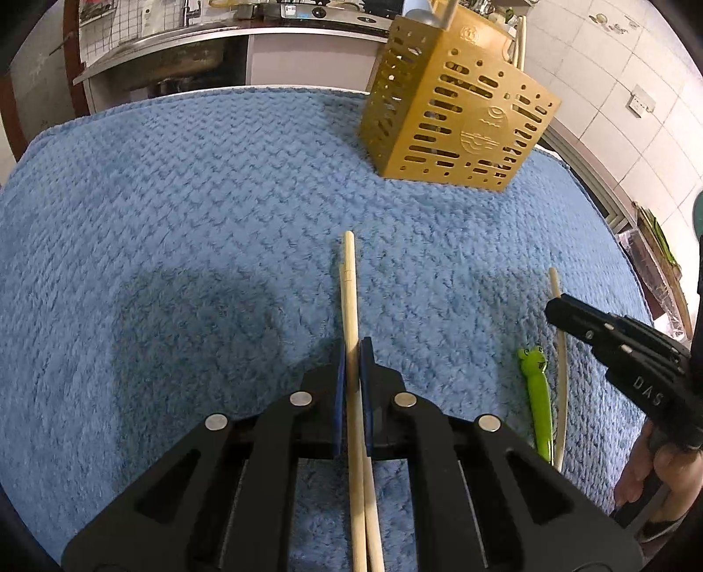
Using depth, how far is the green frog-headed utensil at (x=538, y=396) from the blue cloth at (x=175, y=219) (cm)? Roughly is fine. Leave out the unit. 25
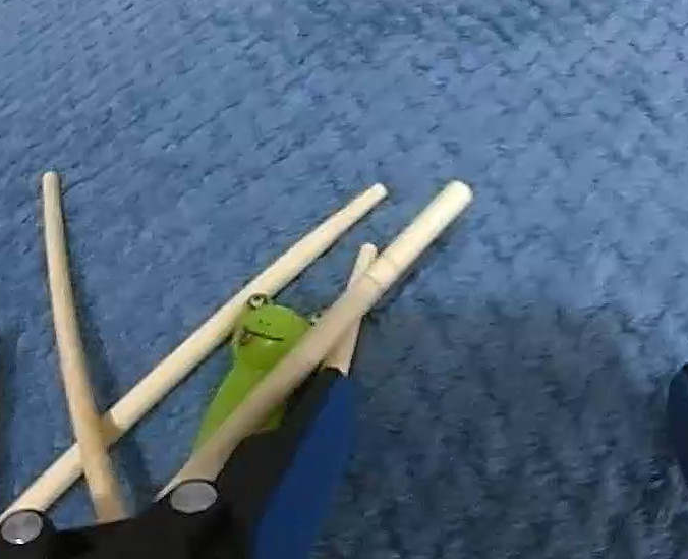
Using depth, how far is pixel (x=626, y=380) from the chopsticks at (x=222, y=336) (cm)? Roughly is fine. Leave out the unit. 9
